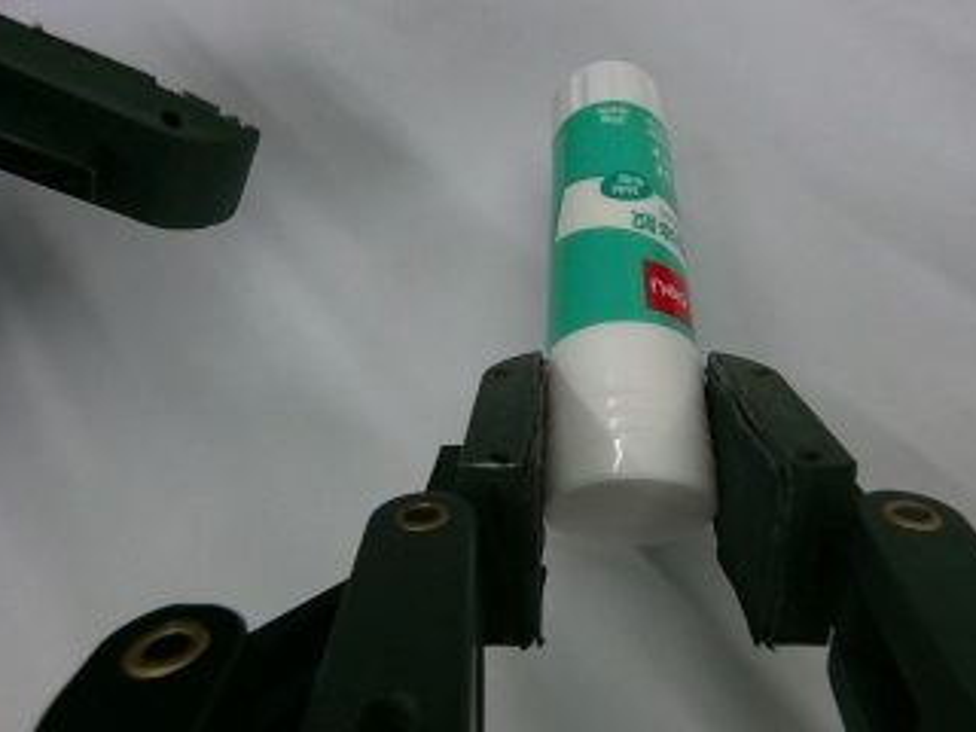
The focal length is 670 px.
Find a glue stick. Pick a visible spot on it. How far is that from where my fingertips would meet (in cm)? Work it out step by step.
Where the fingertips would meet: pixel (618, 404), depth: about 11.2 cm
Glue stick: pixel (626, 462), depth: about 7.7 cm
Ahead = object depth - fingertip depth = 7.7 - 11.2 = -3.5 cm
Right of the fingertips: about -0.2 cm
Down from the fingertips: about 0.5 cm
Total distance = sqrt(ahead^2 + right^2 + down^2) = sqrt((-3.5)^2 + (-0.2)^2 + 0.5^2) = 3.5 cm
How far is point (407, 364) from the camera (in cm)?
15.3
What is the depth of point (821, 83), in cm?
18.2
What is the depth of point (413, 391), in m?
0.149
